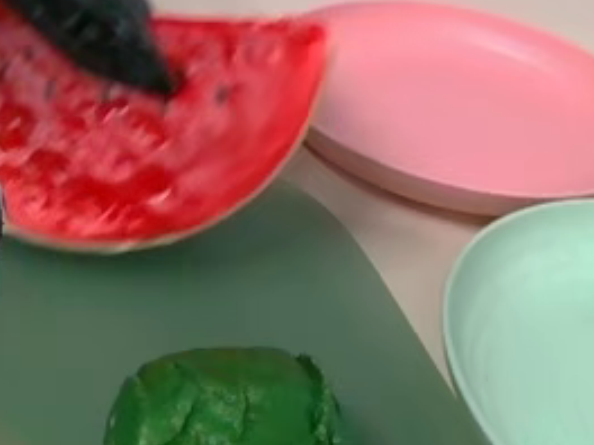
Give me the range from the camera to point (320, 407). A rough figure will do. 228 millimeters.
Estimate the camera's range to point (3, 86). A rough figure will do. 292 millimeters.
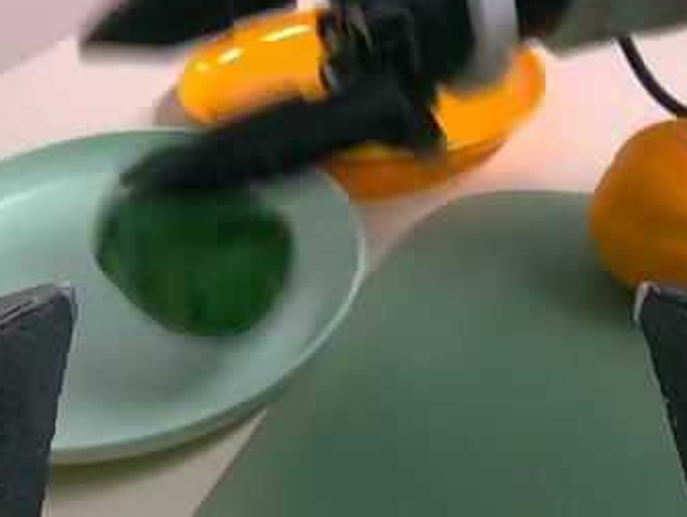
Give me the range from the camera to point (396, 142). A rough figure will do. 242 millimeters.
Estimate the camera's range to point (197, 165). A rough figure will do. 230 millimeters.
